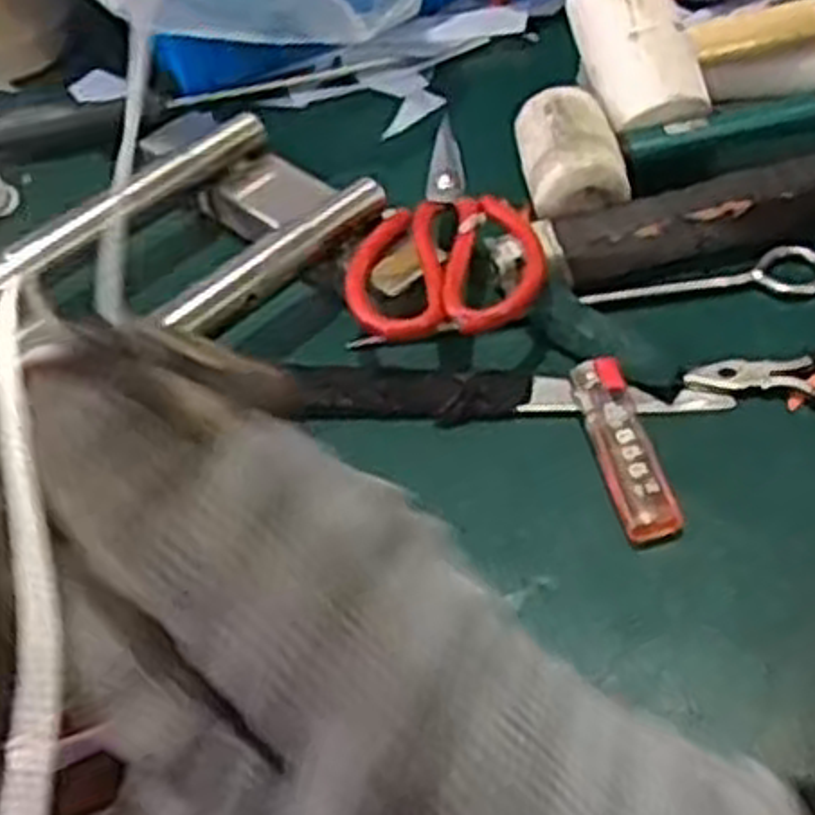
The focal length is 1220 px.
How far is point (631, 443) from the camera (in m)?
0.489
